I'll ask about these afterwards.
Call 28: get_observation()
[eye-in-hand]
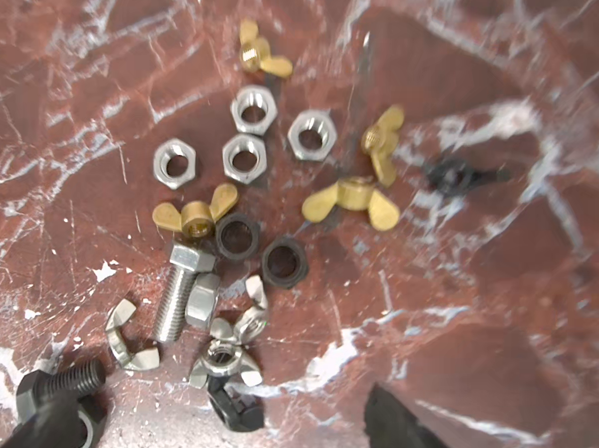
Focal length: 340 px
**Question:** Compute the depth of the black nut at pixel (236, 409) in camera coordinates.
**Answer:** 169 mm.

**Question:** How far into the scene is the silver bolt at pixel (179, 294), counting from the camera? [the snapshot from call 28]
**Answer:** 167 mm.

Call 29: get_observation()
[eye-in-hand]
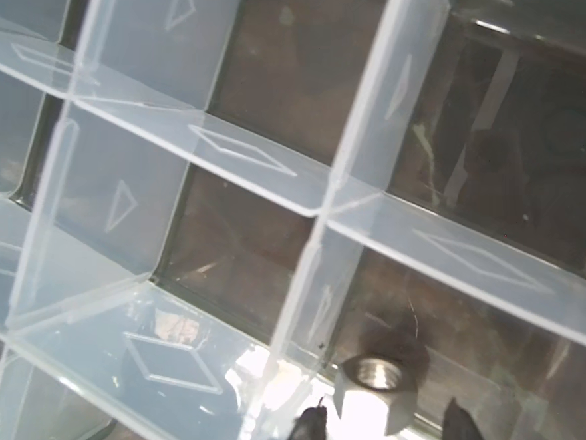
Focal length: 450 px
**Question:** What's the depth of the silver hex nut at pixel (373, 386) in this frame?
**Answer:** 144 mm.

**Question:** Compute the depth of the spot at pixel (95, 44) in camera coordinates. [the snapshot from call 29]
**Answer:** 123 mm.

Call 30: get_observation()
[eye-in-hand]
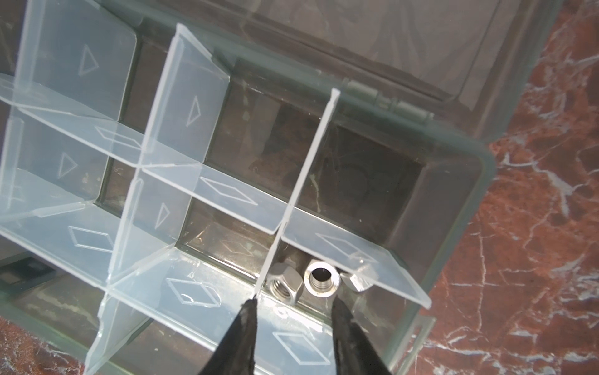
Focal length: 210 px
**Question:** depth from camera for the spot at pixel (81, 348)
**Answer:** 133 mm.

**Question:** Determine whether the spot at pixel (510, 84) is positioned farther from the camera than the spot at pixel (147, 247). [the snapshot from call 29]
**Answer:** No.

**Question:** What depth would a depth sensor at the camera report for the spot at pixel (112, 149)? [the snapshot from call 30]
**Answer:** 106 mm.

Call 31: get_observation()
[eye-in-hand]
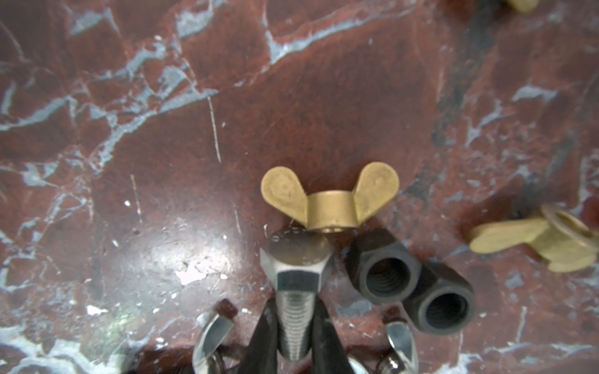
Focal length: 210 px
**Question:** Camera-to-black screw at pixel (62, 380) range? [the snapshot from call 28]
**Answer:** 155 mm.

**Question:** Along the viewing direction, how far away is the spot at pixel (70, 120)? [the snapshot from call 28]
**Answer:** 178 mm.

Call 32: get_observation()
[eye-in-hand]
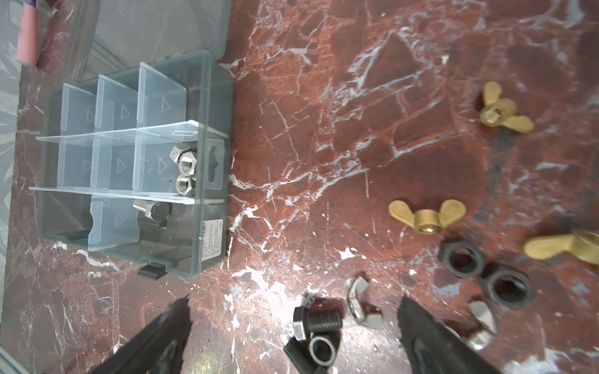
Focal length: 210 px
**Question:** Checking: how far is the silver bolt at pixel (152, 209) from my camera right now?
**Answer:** 248 mm.

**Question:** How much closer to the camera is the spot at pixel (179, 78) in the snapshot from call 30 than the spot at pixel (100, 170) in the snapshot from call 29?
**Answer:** 42 mm.

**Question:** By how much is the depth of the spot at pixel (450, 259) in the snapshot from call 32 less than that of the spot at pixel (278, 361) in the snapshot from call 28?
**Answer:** 36 mm.

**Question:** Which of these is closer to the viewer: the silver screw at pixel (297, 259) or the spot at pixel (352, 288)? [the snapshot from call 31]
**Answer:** The silver screw at pixel (297, 259).

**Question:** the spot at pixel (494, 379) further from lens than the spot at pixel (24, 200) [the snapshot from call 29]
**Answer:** No.

